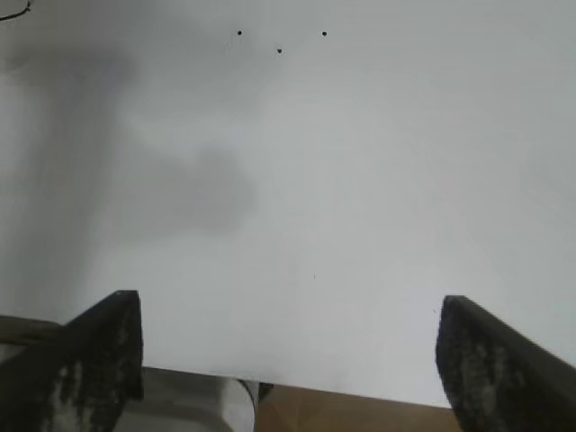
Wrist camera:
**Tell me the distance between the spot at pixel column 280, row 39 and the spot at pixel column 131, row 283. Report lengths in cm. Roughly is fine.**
Roughly 23 centimetres in a straight line.

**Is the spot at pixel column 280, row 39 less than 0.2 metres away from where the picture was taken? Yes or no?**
no

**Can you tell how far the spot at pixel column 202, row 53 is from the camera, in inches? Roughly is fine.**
Roughly 15 inches from the viewpoint.

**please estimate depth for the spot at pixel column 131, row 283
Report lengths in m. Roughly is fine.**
Around 0.32 metres.

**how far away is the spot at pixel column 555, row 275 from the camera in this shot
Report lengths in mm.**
It's roughly 323 millimetres from the lens.

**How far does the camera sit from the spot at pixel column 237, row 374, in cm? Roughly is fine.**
About 30 centimetres from the camera.

